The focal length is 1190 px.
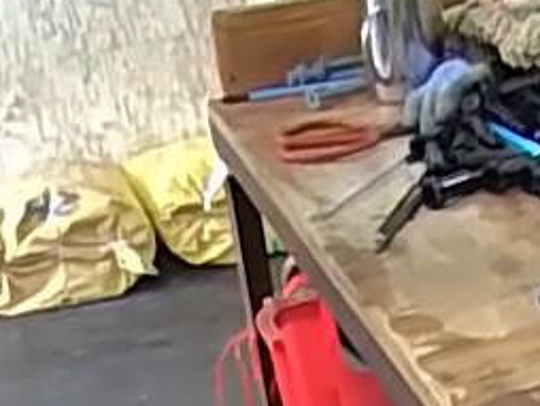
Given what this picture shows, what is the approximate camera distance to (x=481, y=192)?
89.8cm

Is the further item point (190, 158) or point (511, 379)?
point (190, 158)

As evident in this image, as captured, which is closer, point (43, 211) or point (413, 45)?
point (413, 45)

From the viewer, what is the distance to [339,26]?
1190mm

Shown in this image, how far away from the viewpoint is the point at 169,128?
2796 millimetres

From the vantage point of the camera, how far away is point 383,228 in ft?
2.90

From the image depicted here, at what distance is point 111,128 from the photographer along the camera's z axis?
9.398ft

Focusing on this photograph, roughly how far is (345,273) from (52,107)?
2140 mm

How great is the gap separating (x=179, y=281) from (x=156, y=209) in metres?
0.15

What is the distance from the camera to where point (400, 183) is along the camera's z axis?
94.4 cm

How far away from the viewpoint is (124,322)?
2344 millimetres

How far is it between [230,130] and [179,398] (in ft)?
3.46

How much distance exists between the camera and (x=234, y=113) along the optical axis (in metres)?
1.16

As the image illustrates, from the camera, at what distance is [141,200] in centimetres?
246.6

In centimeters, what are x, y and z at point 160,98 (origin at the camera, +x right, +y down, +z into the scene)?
(-24.9, -23.9, 283.5)

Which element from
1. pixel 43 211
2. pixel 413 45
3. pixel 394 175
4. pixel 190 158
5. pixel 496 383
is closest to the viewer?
pixel 496 383

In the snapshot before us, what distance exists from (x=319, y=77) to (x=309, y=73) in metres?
0.01

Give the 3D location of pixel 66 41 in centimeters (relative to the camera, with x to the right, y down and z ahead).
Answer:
(-45.7, -36.5, 282.6)

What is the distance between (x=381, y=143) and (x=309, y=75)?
219mm

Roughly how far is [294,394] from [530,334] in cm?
53.7

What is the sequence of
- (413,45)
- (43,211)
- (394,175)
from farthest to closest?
(43,211)
(413,45)
(394,175)

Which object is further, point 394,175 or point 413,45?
point 413,45

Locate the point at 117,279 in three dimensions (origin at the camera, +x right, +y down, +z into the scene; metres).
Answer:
(-0.302, 0.155, 2.447)
